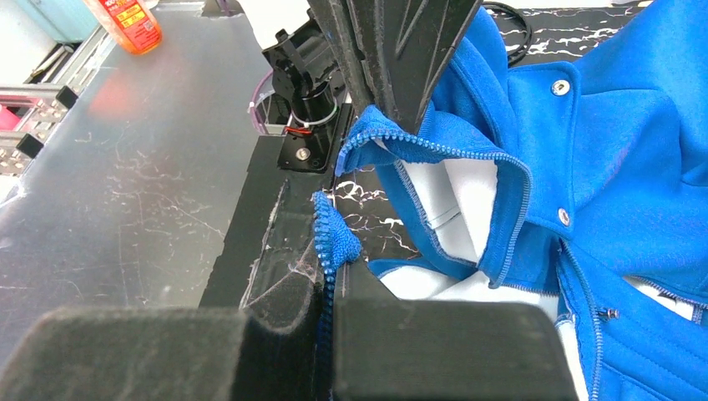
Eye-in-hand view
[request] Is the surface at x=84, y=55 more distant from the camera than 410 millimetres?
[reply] Yes.
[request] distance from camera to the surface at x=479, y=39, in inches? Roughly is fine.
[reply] ~7 inches.
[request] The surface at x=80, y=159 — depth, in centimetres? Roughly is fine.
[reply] ~56 centimetres.
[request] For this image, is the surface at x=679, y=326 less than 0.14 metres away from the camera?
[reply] No.
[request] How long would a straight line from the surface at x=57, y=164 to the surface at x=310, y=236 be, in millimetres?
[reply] ~444 millimetres.
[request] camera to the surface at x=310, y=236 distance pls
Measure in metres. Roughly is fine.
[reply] ~0.44 metres.
